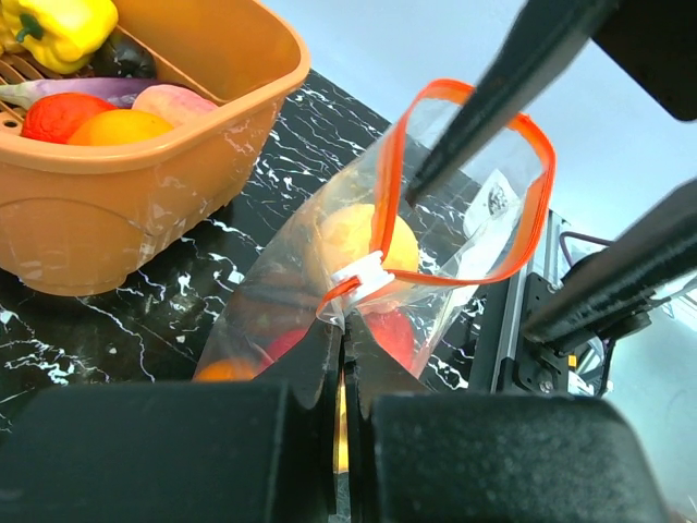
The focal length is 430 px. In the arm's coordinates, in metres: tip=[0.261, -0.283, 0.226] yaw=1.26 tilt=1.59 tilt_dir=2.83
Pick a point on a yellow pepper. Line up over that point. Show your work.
Yellow pepper: at (61, 32)
Spot straight below the gripper: (344, 320)
Error right in the picture: about -0.220 m
Error up in the picture: about 0.306 m
Picture right, in the arm's axes = (cos(yaw), sin(yaw)) = (cos(1.26), sin(1.26)) = (0.306, 0.952)
Picture up, in the arm's axes = (-sin(yaw), cos(yaw)) = (-0.952, 0.306)
Move = error right * picture right + error up * picture up = -0.220 * (0.306, 0.952) + 0.306 * (-0.952, 0.306) = (-0.359, -0.116) m
New position = tip + move = (0.261, -0.283) + (-0.359, -0.116) = (-0.098, -0.399) m
Distance to move = sqrt((-0.359)^2 + (-0.116)^2) = 0.377 m
Lined up already (within 0.02 m)? 0.377 >= 0.02, so no
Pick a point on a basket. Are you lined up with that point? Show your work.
Basket: at (88, 213)
Spot straight below the gripper: (344, 320)
Error right in the picture: about -0.120 m
Error up in the picture: about 0.097 m
Picture right, in the arm's axes = (cos(yaw), sin(yaw)) = (cos(1.26), sin(1.26)) = (0.306, 0.952)
Picture up, in the arm's axes = (-sin(yaw), cos(yaw)) = (-0.952, 0.306)
Move = error right * picture right + error up * picture up = -0.120 * (0.306, 0.952) + 0.097 * (-0.952, 0.306) = (-0.129, -0.085) m
New position = tip + move = (0.261, -0.283) + (-0.129, -0.085) = (0.132, -0.368) m
Distance to move = sqrt((-0.129)^2 + (-0.085)^2) = 0.154 m
Lined up (within 0.02 m)? 0.154 >= 0.02, so no
